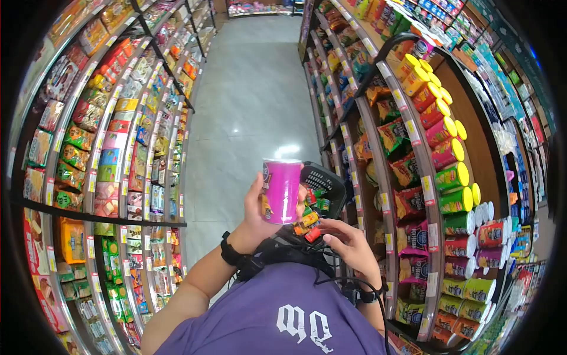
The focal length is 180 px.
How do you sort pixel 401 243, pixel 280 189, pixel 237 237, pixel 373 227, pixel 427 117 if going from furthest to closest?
pixel 373 227 → pixel 401 243 → pixel 427 117 → pixel 237 237 → pixel 280 189

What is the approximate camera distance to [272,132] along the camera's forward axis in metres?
1.90

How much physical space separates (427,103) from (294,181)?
1.891 ft

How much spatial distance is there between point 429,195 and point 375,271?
1.141 ft

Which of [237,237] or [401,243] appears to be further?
[401,243]

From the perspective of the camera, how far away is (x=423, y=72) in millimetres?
440

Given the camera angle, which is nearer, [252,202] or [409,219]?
[252,202]

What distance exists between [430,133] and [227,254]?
71.1 cm

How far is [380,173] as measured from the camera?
2.535ft

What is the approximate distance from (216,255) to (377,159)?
786mm

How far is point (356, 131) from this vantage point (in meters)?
1.10

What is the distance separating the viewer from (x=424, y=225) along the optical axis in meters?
0.53

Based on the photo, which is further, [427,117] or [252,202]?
[427,117]

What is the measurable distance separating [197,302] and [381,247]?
0.99 meters

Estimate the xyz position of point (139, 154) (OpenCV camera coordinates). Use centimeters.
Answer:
(-95.0, -15.1, 90.0)

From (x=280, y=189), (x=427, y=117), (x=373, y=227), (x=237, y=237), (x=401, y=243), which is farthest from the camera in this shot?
(x=373, y=227)

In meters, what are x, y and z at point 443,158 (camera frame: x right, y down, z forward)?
(0.512, -0.061, 0.413)

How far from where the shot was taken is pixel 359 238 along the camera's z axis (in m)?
0.34

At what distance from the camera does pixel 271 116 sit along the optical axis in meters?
1.86

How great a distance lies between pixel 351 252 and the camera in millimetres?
331

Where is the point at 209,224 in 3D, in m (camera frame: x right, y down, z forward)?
(-0.631, 0.388, 1.403)

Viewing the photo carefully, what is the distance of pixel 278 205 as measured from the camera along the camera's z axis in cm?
30.5

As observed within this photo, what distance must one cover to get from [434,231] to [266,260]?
54.7cm
